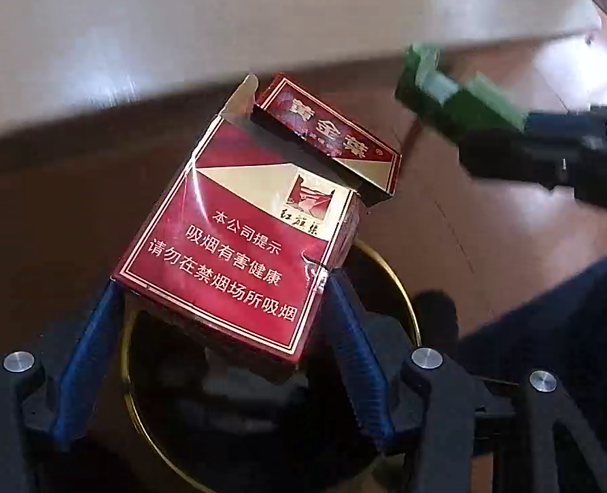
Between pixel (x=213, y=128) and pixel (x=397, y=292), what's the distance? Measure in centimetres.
27.8 cm
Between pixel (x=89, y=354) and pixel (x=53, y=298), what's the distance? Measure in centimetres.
49.7 cm
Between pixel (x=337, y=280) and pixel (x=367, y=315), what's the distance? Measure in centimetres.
1.7 cm
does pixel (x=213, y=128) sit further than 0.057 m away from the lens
yes
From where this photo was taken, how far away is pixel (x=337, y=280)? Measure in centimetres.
11.7 cm
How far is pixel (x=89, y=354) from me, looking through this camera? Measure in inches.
3.3 in
